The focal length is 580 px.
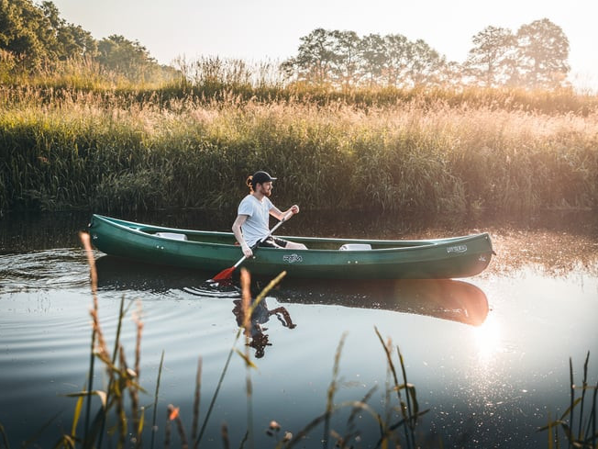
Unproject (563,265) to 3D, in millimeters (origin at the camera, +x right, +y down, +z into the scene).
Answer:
(3347, 522, 7371)

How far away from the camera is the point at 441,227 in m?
10.1

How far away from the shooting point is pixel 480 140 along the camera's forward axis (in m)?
12.4

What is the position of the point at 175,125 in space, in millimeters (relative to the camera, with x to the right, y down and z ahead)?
(-2673, -2147, 12647)

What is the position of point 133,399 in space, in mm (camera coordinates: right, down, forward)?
(-368, 389, 1297)

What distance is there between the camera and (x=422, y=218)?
10955 mm

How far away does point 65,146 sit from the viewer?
11613mm

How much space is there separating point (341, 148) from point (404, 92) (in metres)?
7.15

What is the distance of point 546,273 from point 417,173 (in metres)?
5.02

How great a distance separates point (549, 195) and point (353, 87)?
7.86 meters

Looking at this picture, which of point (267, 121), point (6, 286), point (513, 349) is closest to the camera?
point (513, 349)

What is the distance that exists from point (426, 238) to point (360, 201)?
316cm

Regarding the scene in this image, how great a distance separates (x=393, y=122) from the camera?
1274 cm

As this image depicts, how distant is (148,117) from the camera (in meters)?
13.3

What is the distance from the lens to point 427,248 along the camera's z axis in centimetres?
633

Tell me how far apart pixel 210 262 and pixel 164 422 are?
12.3ft

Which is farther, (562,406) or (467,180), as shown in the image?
(467,180)

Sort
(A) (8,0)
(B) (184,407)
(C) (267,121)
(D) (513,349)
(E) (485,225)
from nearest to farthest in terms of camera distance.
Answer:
(B) (184,407) < (D) (513,349) < (E) (485,225) < (C) (267,121) < (A) (8,0)

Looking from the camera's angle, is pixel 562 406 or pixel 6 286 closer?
pixel 562 406

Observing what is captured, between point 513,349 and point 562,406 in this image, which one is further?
point 513,349

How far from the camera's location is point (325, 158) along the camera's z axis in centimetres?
1189

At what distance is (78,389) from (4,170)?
898 centimetres

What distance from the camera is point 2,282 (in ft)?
21.7
